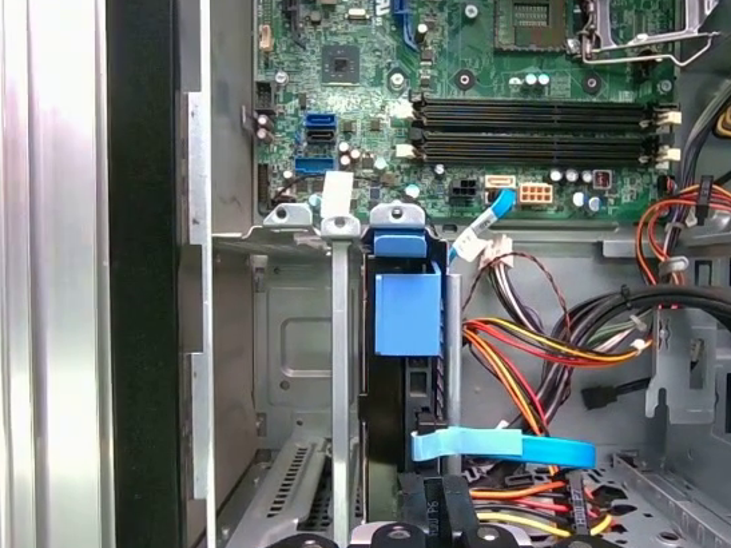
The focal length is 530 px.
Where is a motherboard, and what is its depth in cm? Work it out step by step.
Pixel: (436, 83)
Endpoints: (255, 95), (672, 95)
Size in the image = 672 - 255 = 417 px
Actual size: about 24.0 cm
Distance from the camera = focal length * actual size / size in the image = 530 * 24.0 / 417 = 30.5 cm
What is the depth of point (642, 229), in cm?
29.6
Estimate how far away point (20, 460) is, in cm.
32.2
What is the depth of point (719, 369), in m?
0.321
